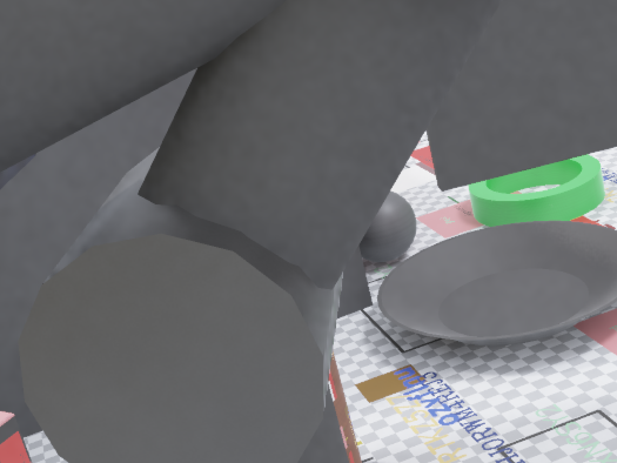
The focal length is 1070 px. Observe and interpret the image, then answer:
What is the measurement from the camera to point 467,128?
0.542 m

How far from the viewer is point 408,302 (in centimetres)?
72.8

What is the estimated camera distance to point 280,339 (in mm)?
283

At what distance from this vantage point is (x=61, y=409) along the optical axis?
0.298 meters

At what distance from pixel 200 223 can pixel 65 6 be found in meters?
0.068

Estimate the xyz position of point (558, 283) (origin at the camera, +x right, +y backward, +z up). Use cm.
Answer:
(16.7, -72.4, -3.5)

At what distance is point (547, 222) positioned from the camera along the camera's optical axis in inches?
30.43

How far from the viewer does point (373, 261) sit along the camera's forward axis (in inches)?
32.63

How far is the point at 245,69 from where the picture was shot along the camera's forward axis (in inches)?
10.93

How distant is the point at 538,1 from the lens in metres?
0.524

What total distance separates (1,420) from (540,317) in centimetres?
33.6

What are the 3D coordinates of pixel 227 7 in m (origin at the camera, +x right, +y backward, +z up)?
(-0.020, -0.264, 0.056)

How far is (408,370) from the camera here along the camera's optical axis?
2.198 ft

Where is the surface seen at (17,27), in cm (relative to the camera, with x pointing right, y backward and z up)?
(-7.1, -25.8, 5.0)
